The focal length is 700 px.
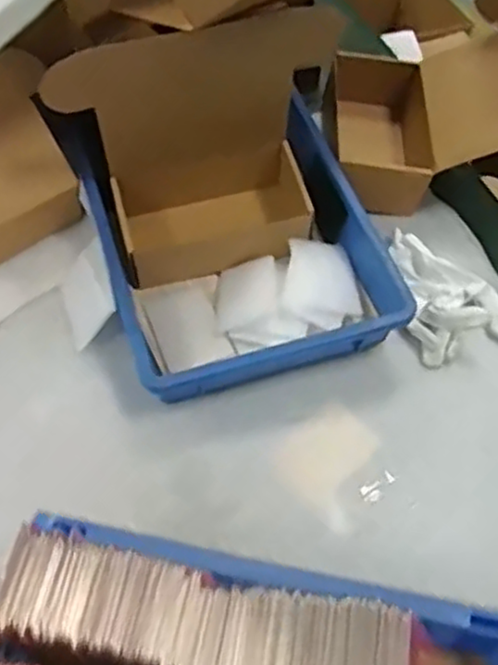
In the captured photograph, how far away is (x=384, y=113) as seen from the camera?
842 millimetres

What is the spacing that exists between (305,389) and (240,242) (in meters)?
0.153

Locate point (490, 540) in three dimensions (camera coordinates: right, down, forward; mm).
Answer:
(188, 162, 572)

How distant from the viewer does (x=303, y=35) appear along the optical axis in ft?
1.860

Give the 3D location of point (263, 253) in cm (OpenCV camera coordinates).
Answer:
(1.4, -7.8, 68.5)

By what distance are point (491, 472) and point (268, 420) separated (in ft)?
0.621

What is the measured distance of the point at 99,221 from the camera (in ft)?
2.163

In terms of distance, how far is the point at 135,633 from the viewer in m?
0.378

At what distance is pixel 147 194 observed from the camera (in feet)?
2.315

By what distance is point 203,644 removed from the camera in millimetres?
377

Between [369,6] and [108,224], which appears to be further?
[369,6]

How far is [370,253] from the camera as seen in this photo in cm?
65.2

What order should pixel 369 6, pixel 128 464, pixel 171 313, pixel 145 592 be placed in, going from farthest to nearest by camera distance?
pixel 369 6
pixel 171 313
pixel 128 464
pixel 145 592

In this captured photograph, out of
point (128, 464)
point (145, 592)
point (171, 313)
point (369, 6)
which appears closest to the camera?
point (145, 592)

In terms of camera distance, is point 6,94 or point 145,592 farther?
point 6,94

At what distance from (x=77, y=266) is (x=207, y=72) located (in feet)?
0.711

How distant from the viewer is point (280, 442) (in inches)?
24.34

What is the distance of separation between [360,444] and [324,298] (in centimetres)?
13.4

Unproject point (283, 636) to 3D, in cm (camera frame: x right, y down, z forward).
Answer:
(1.8, 16.0, 38.0)

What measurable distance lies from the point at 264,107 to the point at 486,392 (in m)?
0.325

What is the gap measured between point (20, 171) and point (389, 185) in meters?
0.367

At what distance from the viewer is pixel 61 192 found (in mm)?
667

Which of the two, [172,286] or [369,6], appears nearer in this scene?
[172,286]
